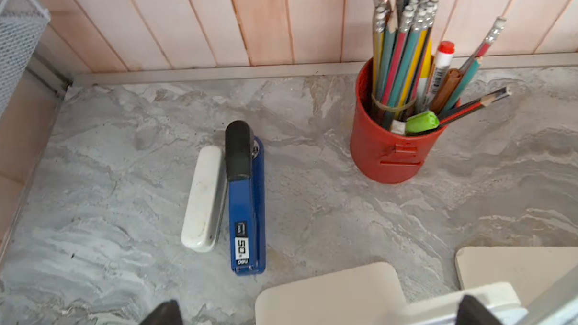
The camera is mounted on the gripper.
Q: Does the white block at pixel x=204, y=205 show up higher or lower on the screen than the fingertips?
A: Higher.
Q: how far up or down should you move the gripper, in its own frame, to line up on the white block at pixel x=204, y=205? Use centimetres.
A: 12.7 cm down.
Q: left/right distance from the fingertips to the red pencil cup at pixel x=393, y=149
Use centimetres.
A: 6.9 cm right.
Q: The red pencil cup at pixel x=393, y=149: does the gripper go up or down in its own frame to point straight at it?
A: Down.
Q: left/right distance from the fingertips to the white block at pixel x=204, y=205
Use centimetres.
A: 11.7 cm left.
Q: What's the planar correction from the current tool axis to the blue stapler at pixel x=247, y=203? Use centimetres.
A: 7.1 cm left / 12.1 cm down.
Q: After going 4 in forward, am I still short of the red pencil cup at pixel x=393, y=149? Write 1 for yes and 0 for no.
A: 1
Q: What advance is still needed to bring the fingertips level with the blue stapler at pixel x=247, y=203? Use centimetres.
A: Roughly 19.6 cm.
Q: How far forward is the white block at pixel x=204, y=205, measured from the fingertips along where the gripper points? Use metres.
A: Roughly 0.201 m.
